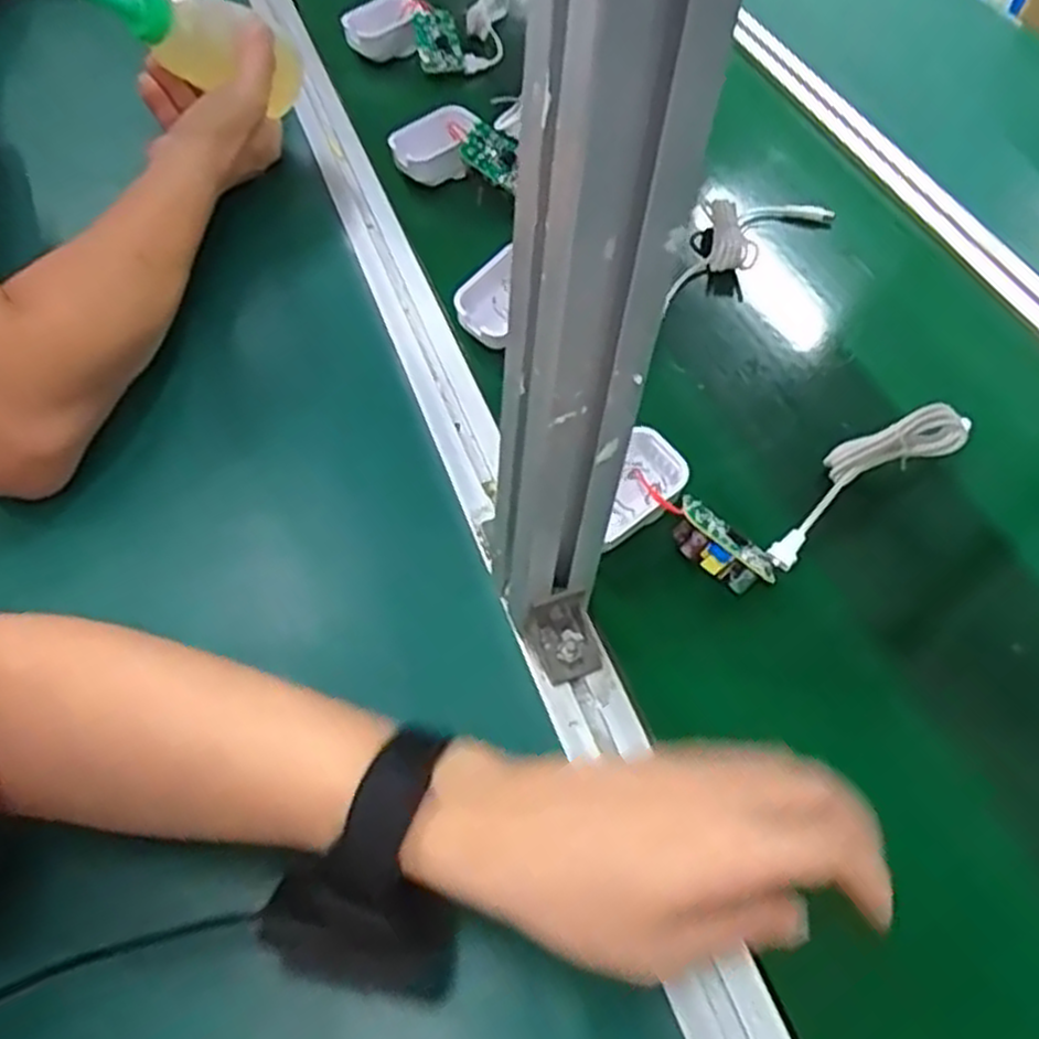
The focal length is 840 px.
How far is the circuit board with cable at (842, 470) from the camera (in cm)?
48.3
